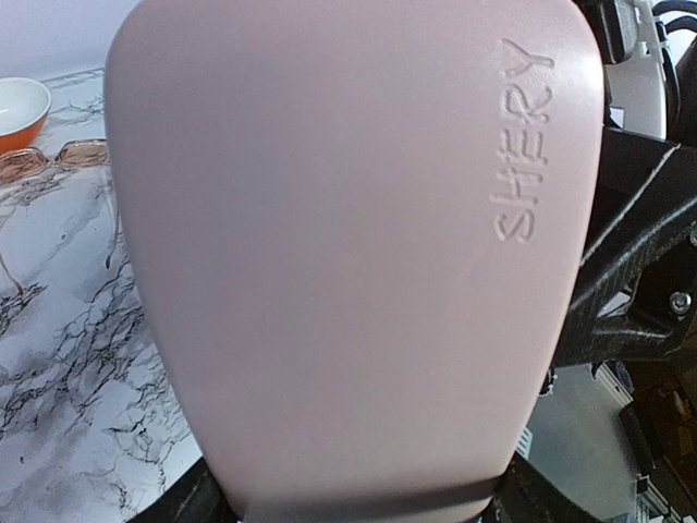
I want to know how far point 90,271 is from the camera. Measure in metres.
Around 0.268 metres
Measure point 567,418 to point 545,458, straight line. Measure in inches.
Around 4.6 inches
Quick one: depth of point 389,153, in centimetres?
Around 4.4 centimetres
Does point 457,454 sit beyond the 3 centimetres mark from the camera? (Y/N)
Y
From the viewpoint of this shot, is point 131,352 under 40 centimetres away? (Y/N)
Y
